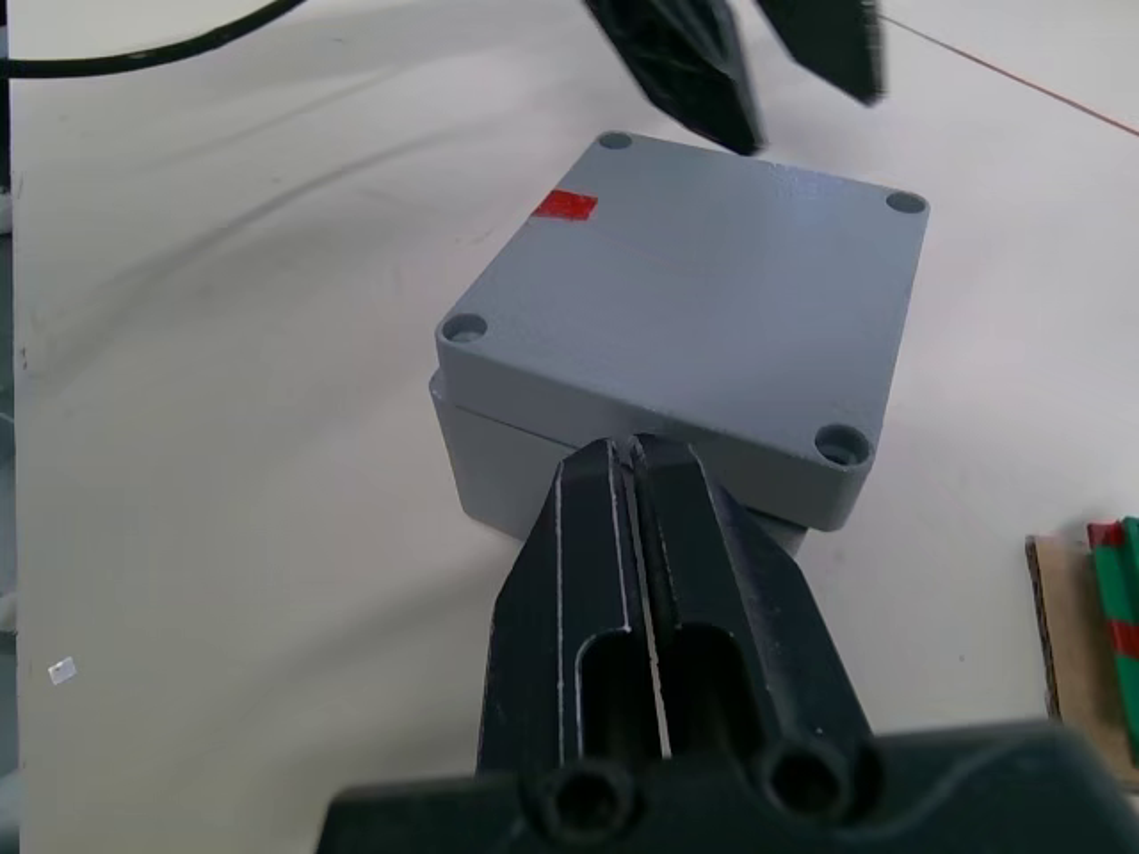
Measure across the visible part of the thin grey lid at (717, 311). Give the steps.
Real size ≈ 6.8 cm
Opposite edges: (508, 242), (891, 370)
Size in the image = sqrt((891 - 508)^2 + (370 - 242)^2) = 404 px
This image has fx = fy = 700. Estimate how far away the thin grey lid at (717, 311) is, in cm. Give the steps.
Distance = focal length * real size / size in the image = 700 * 6.8 / 404 = 11.8 cm
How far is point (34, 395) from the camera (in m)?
0.173
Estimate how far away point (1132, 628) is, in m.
0.129
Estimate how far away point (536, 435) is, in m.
0.116
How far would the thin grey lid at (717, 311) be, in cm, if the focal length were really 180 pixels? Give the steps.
Distance = focal length * real size / size in the image = 180 * 6.8 / 404 = 3.0 cm
